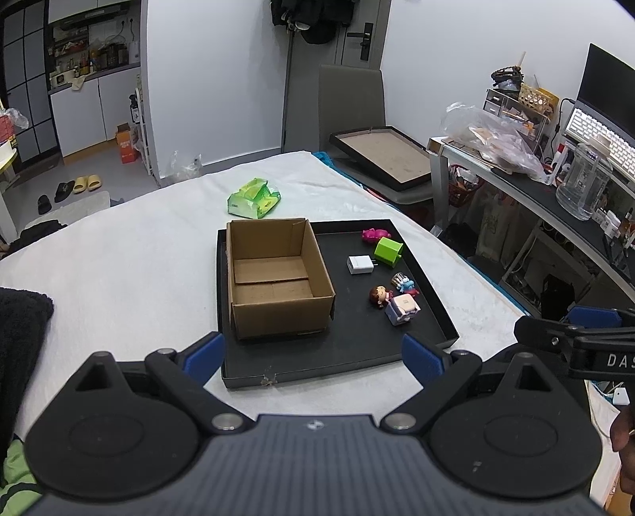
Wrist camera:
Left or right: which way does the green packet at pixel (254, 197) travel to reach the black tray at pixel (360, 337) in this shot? right
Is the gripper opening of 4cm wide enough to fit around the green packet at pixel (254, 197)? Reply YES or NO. NO
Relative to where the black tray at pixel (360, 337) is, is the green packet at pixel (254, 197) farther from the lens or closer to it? farther
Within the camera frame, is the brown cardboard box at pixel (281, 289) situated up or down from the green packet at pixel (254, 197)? down
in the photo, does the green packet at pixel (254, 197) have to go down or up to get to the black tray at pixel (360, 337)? down
